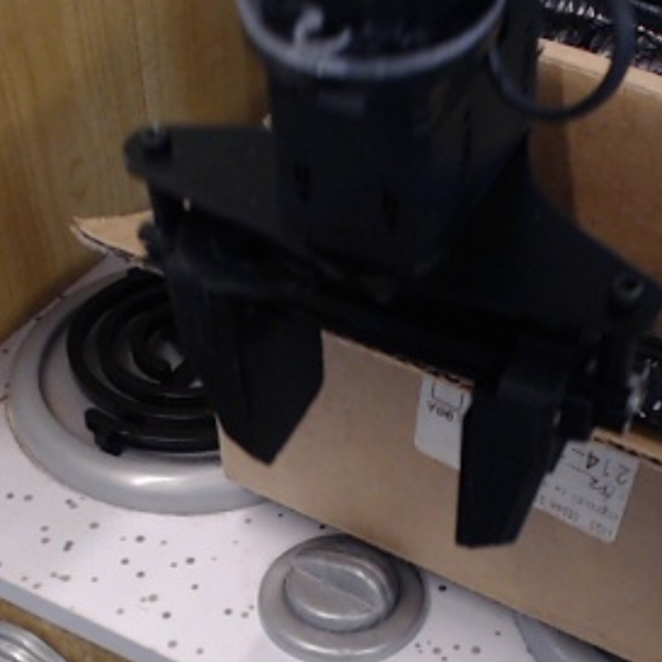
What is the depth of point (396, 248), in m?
0.240
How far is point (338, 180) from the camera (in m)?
0.235
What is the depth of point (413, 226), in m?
0.235
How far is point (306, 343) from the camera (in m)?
0.305
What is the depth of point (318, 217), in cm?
24.3
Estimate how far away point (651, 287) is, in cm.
24.1
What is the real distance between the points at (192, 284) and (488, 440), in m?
0.061
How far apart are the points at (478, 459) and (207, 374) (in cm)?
5.9
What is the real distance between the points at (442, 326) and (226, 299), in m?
0.040
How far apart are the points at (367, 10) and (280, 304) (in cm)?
8.1
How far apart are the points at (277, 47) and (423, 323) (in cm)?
6.6
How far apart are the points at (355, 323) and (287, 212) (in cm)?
3.0
